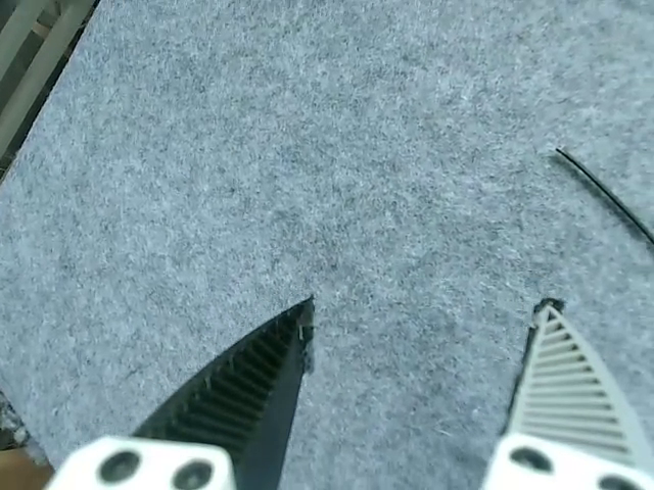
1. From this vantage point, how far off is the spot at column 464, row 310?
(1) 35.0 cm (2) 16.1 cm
(2) 16.1 cm
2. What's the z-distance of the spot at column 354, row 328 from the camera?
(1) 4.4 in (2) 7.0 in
(2) 7.0 in
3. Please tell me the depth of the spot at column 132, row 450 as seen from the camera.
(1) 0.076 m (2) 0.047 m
(1) 0.076 m
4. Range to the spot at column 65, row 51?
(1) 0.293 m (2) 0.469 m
(1) 0.293 m
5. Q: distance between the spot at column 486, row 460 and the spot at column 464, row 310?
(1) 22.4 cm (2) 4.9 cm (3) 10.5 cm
(2) 4.9 cm
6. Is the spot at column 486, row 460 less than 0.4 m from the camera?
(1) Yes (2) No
(1) Yes
